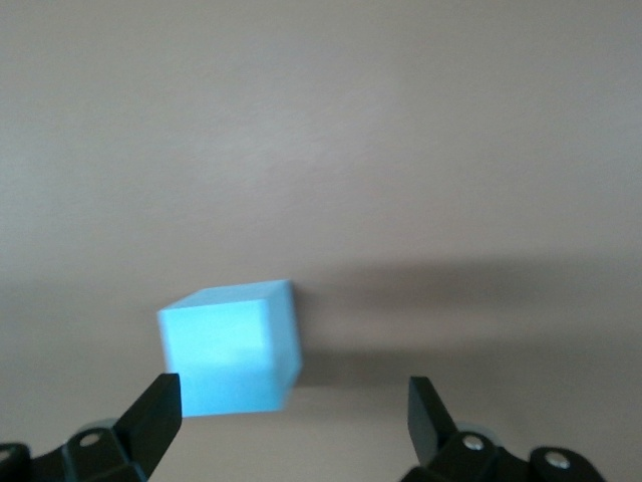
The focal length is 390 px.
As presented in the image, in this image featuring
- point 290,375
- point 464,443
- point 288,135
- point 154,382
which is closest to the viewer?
point 464,443

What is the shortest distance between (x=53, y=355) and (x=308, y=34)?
285 millimetres

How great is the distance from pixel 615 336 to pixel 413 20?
231 mm

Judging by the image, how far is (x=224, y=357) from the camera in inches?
7.81

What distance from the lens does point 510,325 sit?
0.244 m

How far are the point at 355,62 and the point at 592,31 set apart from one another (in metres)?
0.139

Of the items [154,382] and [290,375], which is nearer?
[154,382]

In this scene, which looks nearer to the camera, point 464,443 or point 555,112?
point 464,443

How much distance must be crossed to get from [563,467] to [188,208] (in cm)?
23.6

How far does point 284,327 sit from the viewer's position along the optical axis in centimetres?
23.1

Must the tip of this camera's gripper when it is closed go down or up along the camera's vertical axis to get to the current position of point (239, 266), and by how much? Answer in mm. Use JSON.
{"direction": "up", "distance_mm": 44}

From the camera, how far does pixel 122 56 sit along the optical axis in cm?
25.6

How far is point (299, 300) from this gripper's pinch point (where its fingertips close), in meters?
0.096

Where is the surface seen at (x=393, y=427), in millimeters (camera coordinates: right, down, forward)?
(47, 123, 258)

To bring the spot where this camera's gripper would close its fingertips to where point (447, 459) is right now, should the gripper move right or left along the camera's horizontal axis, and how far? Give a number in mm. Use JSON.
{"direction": "right", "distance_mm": 42}

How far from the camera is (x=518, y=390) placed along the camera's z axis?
24.7 cm

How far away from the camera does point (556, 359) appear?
0.798 feet

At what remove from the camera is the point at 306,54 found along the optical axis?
0.800ft

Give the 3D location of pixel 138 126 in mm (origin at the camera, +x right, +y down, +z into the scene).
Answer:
(-124, -78, 259)

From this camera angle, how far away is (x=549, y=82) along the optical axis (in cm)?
23.0

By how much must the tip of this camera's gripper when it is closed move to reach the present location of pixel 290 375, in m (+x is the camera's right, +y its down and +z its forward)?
(-0.009, 0.018, 0.065)

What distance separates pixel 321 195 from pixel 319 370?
0.116 metres

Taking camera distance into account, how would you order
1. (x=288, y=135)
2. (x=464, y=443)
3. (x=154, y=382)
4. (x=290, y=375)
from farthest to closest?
(x=288, y=135) → (x=290, y=375) → (x=154, y=382) → (x=464, y=443)

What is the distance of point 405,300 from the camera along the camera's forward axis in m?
0.250

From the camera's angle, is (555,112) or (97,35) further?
(97,35)

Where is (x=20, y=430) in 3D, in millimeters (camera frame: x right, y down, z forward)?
(-225, 139, 286)

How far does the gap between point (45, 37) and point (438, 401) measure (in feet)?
1.063
